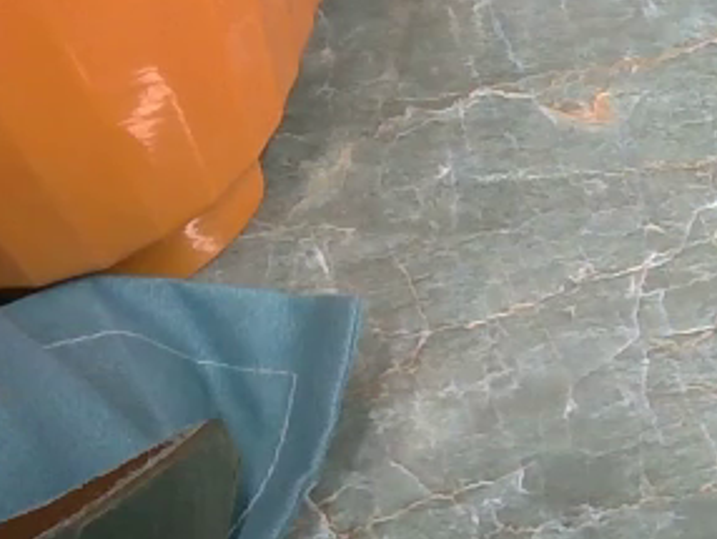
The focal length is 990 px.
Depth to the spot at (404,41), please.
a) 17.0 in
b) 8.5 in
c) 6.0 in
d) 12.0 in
d) 12.0 in
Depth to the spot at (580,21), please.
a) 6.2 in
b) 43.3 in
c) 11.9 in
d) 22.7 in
c) 11.9 in
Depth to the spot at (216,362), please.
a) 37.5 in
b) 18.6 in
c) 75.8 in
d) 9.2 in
d) 9.2 in
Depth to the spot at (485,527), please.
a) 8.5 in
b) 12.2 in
a) 8.5 in
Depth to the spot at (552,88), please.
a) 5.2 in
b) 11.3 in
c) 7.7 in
b) 11.3 in
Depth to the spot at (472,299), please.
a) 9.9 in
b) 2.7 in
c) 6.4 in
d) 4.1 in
a) 9.9 in
